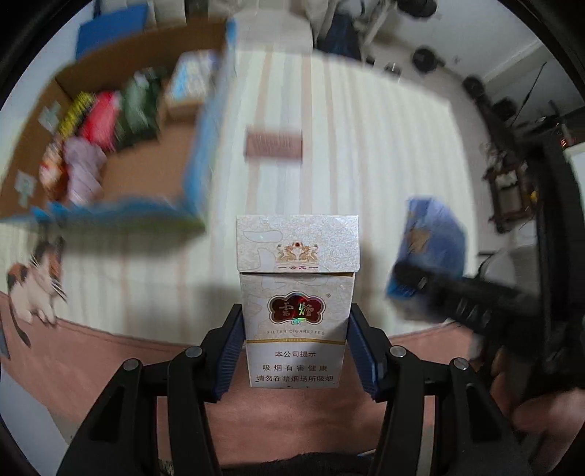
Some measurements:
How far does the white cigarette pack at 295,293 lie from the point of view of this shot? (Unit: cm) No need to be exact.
about 11 centimetres

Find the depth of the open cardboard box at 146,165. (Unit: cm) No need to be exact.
about 21 centimetres

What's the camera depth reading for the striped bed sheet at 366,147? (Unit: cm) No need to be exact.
about 28 centimetres

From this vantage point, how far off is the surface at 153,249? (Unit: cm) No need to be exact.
about 22 centimetres

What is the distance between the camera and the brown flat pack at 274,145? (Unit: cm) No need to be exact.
about 25 centimetres

